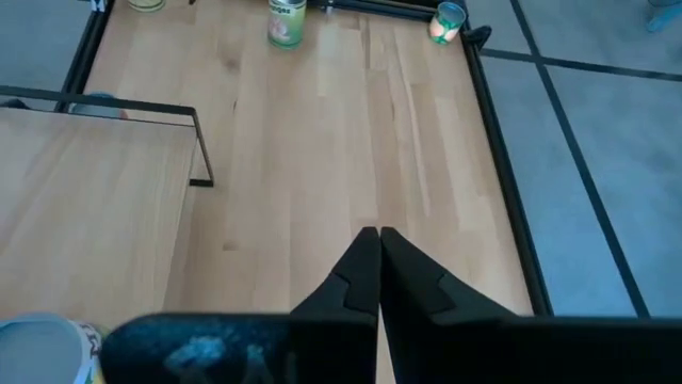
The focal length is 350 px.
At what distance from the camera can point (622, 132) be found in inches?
80.02

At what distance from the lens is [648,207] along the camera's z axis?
1825 mm

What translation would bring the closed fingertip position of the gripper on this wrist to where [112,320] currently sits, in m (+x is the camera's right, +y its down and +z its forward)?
(-0.209, 0.094, 0.188)

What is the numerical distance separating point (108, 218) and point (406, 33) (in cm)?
68.2

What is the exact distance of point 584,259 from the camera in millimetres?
1603

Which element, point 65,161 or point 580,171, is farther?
point 580,171

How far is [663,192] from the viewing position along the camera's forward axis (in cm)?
189.4

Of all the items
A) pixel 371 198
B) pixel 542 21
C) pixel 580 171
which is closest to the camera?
pixel 371 198

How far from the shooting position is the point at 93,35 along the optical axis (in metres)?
0.588

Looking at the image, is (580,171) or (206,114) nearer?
(206,114)

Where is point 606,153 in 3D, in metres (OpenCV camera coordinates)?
(1.495, -0.211, 1.928)

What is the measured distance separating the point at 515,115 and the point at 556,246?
0.740m

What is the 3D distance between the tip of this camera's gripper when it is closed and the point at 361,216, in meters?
0.446

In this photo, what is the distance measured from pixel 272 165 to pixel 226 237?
5.33 inches

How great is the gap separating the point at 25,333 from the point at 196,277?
23.8 cm

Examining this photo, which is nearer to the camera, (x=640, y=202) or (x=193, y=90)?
(x=193, y=90)

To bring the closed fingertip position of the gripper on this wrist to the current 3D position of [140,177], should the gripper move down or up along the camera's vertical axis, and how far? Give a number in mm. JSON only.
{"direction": "up", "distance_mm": 32}

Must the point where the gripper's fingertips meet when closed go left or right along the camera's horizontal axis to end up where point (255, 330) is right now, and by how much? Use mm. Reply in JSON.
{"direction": "left", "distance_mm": 19}

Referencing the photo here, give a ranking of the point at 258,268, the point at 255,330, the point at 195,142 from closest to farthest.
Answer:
the point at 255,330 → the point at 195,142 → the point at 258,268

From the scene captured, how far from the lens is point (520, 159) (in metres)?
1.776

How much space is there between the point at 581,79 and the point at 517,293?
2.206 m

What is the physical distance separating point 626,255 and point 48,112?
2.167m

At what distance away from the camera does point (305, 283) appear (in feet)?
1.607

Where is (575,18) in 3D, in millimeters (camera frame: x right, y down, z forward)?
(1677, -1228, 2447)

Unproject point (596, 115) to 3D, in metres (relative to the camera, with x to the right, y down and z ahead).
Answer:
(1.523, -0.447, 2.047)

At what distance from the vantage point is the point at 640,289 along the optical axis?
1597 mm

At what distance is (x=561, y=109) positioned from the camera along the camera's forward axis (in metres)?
2.002
